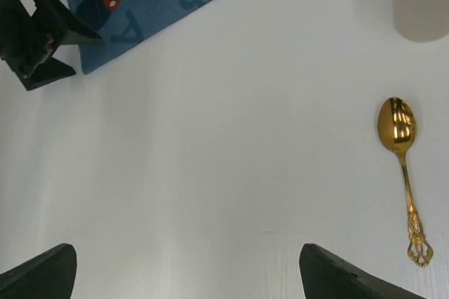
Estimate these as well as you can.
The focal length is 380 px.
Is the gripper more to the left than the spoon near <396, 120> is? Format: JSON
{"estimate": true}
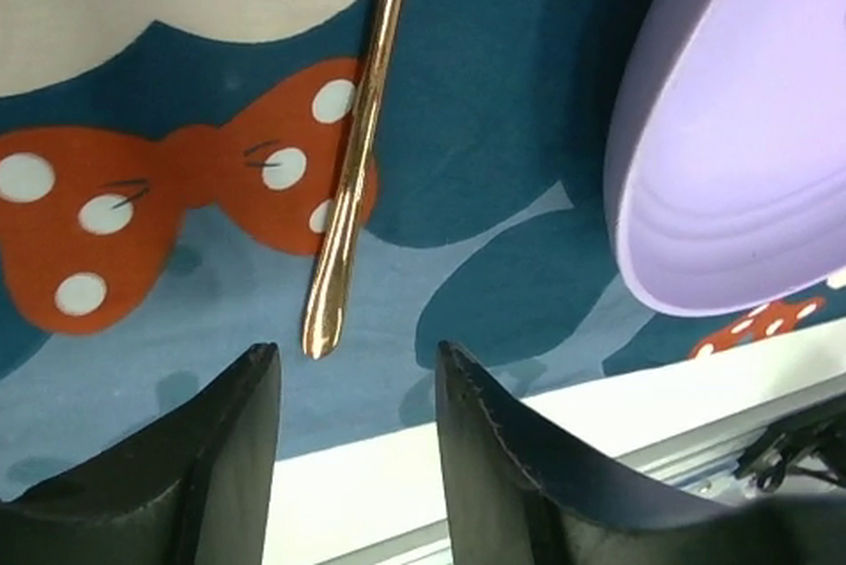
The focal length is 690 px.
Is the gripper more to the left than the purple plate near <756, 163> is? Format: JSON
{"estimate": true}
